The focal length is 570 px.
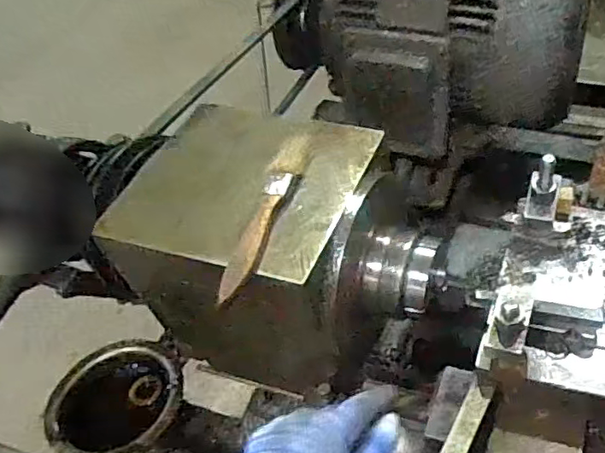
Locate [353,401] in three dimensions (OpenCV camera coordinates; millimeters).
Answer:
(34, 114, 371)

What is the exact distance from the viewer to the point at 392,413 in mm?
391

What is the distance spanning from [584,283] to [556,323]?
57mm

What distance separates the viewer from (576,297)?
1.396 ft

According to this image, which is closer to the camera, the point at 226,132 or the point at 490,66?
the point at 226,132

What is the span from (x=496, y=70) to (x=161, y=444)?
53.4cm

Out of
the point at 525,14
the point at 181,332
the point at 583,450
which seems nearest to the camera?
the point at 583,450

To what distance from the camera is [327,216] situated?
0.41 metres

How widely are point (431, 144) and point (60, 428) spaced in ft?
1.60

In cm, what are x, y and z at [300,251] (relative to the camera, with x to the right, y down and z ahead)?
(0.0, 1.7, 39.1)

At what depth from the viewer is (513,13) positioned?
58.9 centimetres

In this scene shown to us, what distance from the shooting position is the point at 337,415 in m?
0.35

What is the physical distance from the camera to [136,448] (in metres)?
0.61

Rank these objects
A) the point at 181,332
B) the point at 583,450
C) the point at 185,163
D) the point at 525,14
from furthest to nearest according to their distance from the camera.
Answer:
the point at 525,14
the point at 181,332
the point at 185,163
the point at 583,450

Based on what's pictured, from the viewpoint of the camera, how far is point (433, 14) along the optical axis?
62.7 centimetres

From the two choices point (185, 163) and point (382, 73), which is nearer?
point (185, 163)

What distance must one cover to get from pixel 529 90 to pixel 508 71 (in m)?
0.03

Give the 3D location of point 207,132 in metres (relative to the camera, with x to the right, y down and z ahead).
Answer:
(-0.075, -0.077, 0.501)

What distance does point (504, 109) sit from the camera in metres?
0.64

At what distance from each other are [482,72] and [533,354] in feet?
1.13

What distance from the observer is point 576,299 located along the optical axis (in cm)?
42.3

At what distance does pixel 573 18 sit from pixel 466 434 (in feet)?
1.49

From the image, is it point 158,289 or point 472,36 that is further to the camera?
point 472,36
